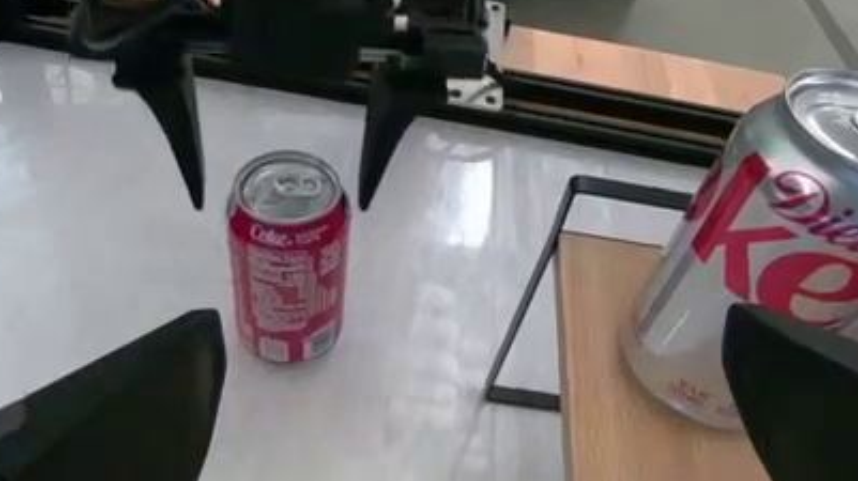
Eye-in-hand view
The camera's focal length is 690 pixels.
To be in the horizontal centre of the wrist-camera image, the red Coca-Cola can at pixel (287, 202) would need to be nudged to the right.
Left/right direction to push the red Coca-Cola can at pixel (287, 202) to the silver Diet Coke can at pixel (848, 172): right.
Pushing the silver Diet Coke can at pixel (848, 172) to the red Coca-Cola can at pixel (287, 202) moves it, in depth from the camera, farther
